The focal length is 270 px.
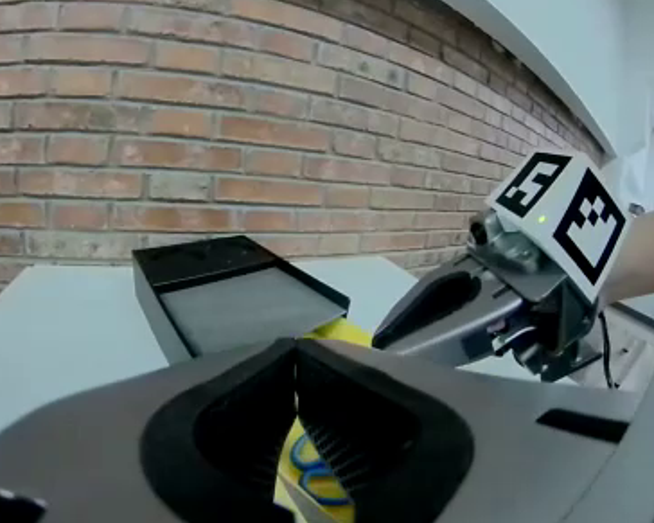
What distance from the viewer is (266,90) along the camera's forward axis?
16.94 inches

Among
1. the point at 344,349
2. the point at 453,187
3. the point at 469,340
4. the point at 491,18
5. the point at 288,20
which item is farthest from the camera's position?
the point at 453,187

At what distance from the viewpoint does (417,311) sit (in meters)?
0.221

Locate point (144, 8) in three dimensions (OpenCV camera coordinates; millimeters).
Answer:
(-297, -413, 265)

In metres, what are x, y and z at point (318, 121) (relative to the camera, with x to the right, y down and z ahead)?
(-0.012, -0.284, 0.504)

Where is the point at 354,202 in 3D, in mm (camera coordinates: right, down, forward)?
(67, -138, 629)

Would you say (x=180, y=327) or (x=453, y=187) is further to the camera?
(x=453, y=187)

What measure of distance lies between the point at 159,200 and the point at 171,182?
0.041 metres

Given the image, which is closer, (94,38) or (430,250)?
(94,38)

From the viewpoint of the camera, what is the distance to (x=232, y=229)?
51.4 cm

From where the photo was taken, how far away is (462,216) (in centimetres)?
86.2

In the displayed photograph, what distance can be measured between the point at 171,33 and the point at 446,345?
1.844 ft

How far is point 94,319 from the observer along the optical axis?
303 mm

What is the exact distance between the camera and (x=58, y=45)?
0.223m

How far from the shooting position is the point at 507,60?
709 mm

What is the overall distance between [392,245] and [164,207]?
571 millimetres

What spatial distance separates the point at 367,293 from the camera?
540 mm

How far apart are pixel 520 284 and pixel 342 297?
0.229 m

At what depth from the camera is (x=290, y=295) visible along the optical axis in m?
0.366

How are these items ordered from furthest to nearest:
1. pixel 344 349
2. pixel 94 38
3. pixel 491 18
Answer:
1. pixel 491 18
2. pixel 94 38
3. pixel 344 349

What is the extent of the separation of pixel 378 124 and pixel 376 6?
0.918 feet

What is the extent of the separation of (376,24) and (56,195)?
74.4 centimetres

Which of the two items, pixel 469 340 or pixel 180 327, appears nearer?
pixel 469 340
